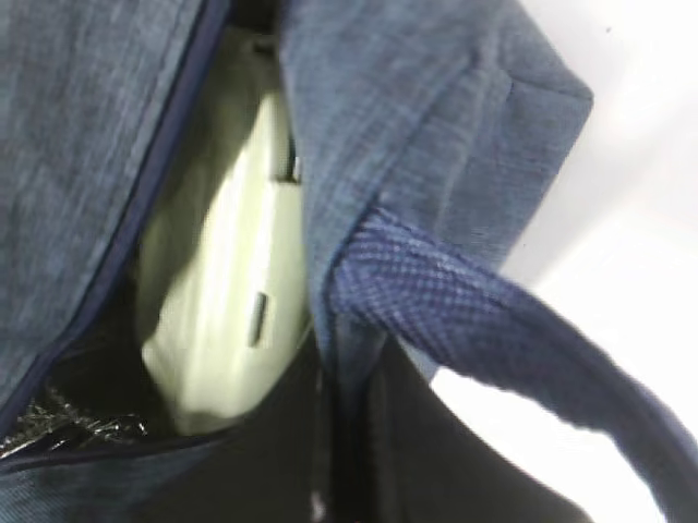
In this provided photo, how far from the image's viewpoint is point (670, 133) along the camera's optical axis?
225mm

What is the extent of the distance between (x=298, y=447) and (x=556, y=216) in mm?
199

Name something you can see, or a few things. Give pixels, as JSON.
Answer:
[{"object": "lunch box", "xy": [224, 271]}]

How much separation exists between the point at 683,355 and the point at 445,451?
19.5 centimetres

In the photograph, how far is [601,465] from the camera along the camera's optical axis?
9.09 inches

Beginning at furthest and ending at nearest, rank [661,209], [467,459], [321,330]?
[661,209]
[321,330]
[467,459]

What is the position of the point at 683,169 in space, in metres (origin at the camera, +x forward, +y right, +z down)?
(0.222, 0.136, -0.030)

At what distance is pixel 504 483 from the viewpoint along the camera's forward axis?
63 millimetres

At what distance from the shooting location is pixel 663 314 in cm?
22.3

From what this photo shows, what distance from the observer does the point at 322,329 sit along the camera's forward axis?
0.100 meters

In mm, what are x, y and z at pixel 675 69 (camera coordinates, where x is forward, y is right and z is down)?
(226, 136, -72)

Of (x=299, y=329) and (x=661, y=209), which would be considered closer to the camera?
(x=299, y=329)

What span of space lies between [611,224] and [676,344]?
55mm

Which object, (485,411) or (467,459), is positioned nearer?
(467,459)

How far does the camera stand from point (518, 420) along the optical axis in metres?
0.247

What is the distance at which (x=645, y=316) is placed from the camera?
226 mm

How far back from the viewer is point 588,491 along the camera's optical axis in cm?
23.1

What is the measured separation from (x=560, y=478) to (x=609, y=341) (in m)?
0.064
